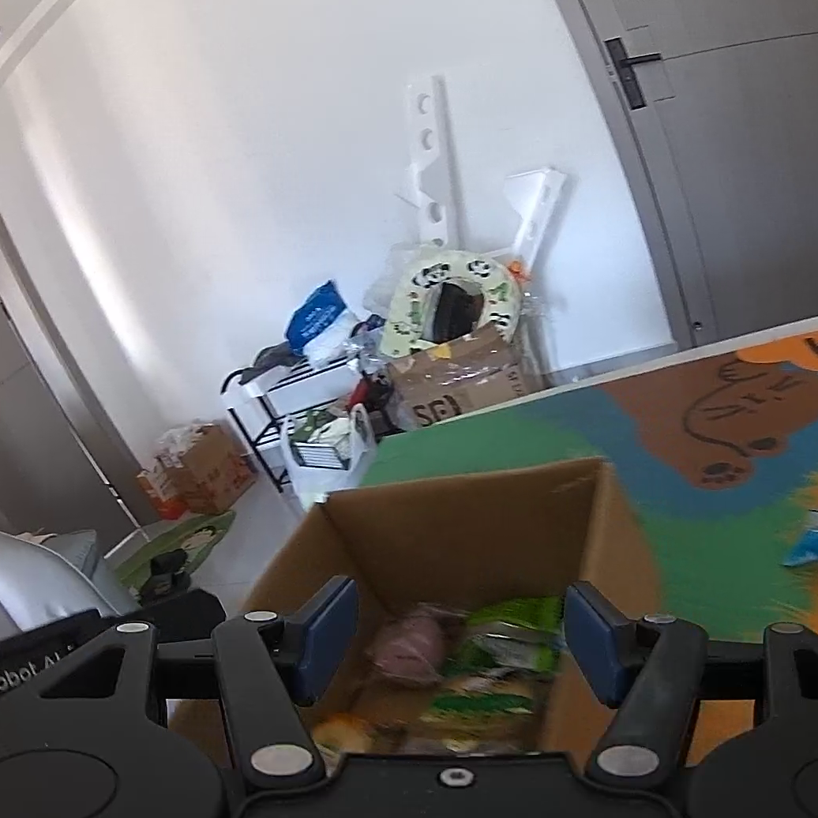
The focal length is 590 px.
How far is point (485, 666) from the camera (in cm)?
25.9
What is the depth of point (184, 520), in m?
2.47
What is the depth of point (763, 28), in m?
1.24
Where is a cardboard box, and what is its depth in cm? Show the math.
Pixel: (450, 380)
Edge pixels: (401, 400), (521, 354)
Span in pixels = √((521 − 401)² + (400 − 354)²) = 129 px
True span ≈ 39.5 cm
Distance = focal length × true span ÷ span in pixels = 590 × 39.5 ÷ 129 = 180.7 cm
